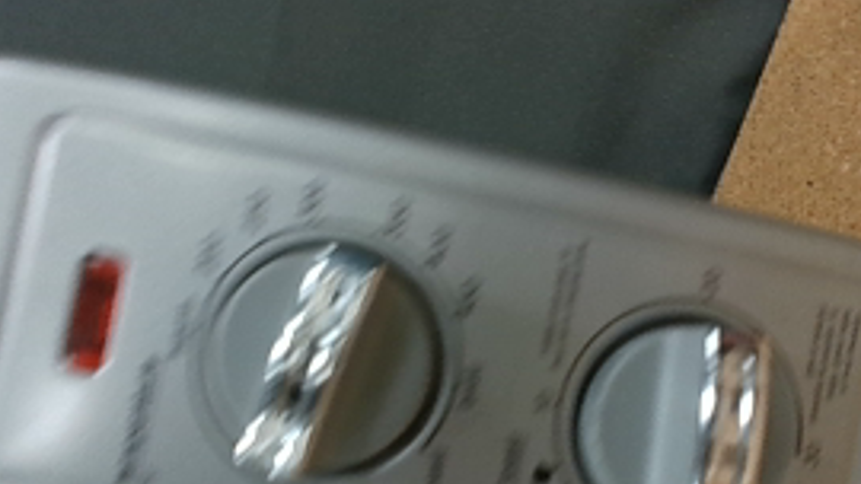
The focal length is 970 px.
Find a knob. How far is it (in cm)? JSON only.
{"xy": [323, 377], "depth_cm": 13.7}
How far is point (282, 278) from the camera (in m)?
0.15
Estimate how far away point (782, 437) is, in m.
0.17
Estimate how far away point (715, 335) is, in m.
0.15
